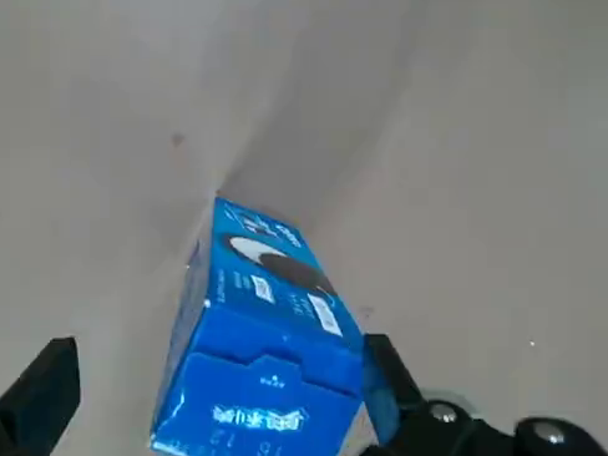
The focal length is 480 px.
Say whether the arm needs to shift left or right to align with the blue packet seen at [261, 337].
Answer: Right
